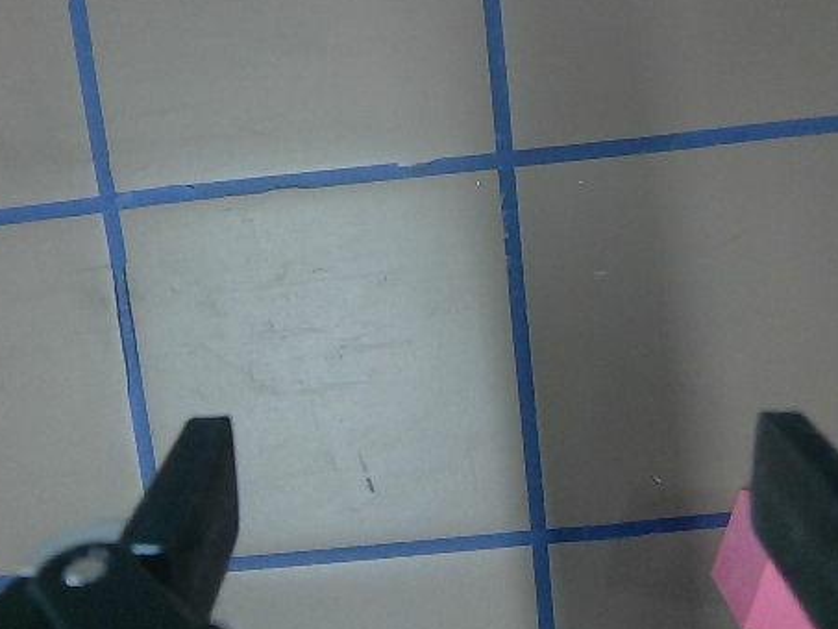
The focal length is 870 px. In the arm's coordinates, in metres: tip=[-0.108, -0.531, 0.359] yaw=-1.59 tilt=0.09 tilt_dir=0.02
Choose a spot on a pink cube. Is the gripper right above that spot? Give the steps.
Pink cube: pixel (763, 604)
Where the gripper would land: (467, 218)
Error right in the picture ≈ 0.161 m
Error up in the picture ≈ -0.212 m
Picture right, in the arm's axes = (cos(yaw), sin(yaw)) = (cos(-1.59), sin(-1.59)) = (-0.019, -1.000)
Picture up, in the arm's axes = (-sin(yaw), cos(yaw)) = (1.000, -0.019)
Move = error right × picture right + error up × picture up = 0.161 × (-0.019, -1.000) + (-0.212) × (1.000, -0.019) = (-0.215, -0.157) m
Target = tip + move = (-0.108, -0.531) + (-0.215, -0.157) = (-0.323, -0.688) m
Distance to move = √((-0.215)² + (-0.157)²) = 0.266 m
Lined up (within 0.02 m)? 0.266 ≥ 0.02, so no
